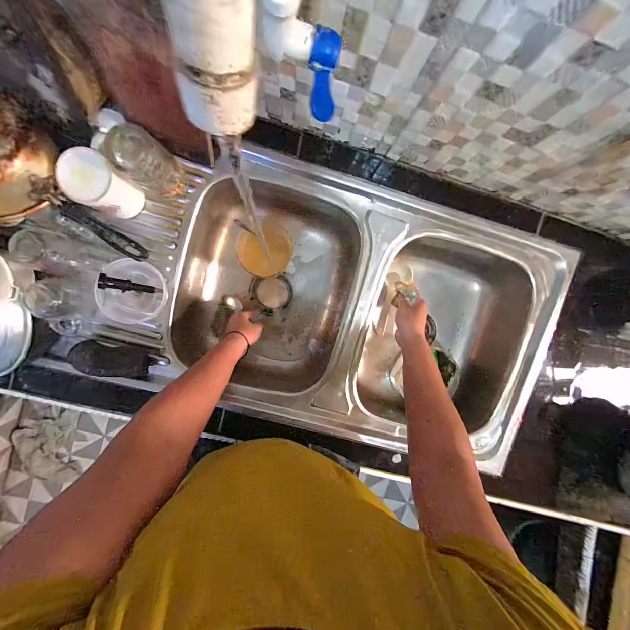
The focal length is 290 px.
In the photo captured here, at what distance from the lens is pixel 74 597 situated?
159 millimetres

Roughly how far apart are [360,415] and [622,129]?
22.39 inches

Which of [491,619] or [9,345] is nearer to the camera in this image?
[491,619]

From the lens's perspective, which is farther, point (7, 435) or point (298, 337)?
point (7, 435)

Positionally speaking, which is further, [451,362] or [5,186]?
[451,362]

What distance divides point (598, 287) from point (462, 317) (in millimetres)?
286

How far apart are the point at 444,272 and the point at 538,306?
216 mm

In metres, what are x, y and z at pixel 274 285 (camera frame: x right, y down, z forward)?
(-0.099, -0.071, 0.721)

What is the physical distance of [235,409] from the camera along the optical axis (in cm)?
57.3

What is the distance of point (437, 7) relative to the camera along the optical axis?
11.03 inches

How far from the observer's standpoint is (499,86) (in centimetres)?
34.1

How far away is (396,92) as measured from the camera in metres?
0.390

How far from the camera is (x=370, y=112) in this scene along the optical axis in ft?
1.456

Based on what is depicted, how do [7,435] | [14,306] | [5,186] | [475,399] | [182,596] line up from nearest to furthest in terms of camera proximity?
[182,596]
[5,186]
[14,306]
[475,399]
[7,435]

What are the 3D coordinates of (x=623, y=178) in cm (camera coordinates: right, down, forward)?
(44.5, -19.6, 42.8)

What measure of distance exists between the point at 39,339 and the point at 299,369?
0.515 meters

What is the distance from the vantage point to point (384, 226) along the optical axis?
573 mm

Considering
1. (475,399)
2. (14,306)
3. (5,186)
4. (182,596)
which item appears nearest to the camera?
(182,596)

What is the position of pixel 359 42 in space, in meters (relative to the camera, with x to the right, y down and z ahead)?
(0.050, -0.305, 0.336)

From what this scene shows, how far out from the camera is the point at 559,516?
83.2cm

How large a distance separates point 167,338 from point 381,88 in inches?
21.29

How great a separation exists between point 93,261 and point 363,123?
0.543m

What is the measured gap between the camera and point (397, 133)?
479 millimetres
